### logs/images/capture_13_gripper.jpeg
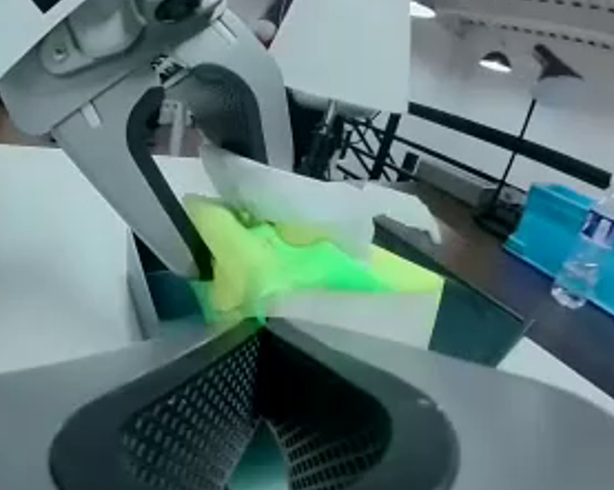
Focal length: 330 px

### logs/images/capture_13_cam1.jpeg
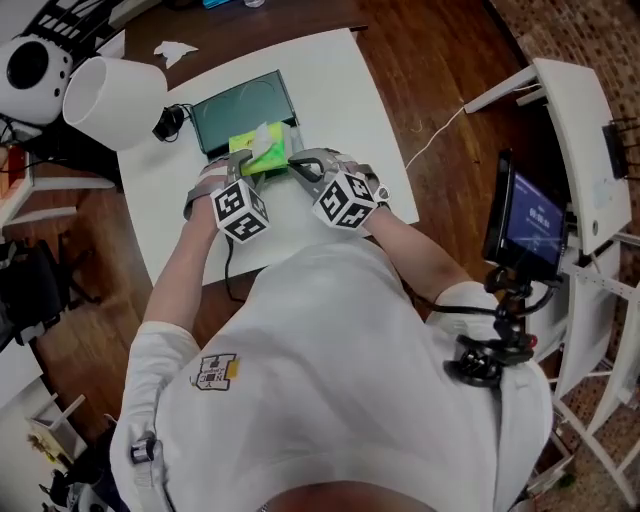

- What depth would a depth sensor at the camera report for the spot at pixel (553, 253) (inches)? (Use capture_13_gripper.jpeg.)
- 24.2 inches
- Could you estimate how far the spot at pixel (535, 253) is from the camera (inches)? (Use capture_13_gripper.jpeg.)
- 25.3 inches
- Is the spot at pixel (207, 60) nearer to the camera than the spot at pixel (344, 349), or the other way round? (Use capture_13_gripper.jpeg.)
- the spot at pixel (344, 349)
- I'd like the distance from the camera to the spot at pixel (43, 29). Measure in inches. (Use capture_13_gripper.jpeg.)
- 2.6 inches
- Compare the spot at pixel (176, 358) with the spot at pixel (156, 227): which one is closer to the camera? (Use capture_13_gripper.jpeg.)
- the spot at pixel (176, 358)
